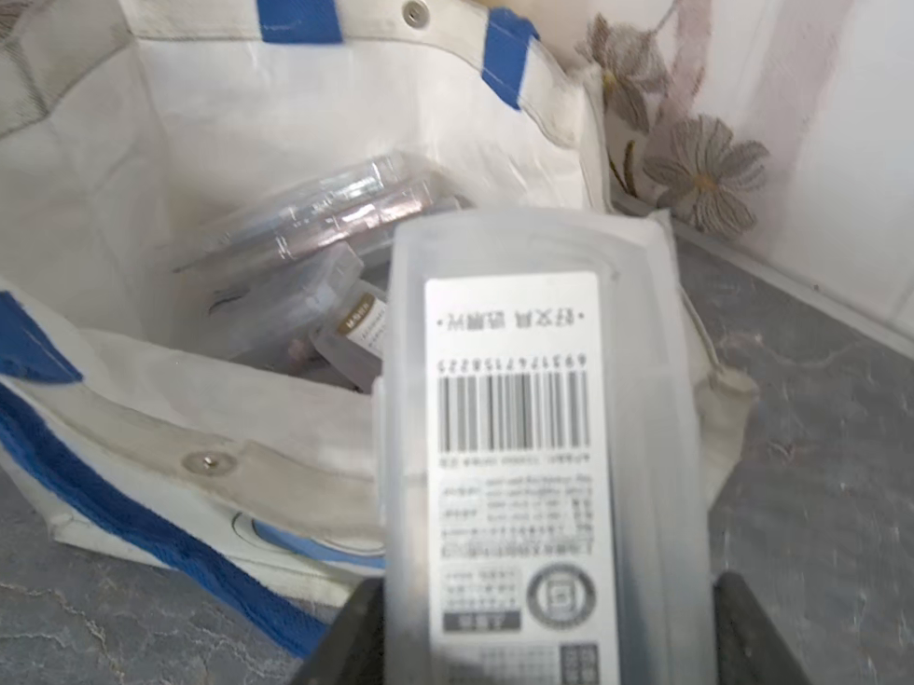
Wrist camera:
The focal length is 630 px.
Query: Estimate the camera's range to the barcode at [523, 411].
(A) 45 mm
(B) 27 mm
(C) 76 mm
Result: (C)
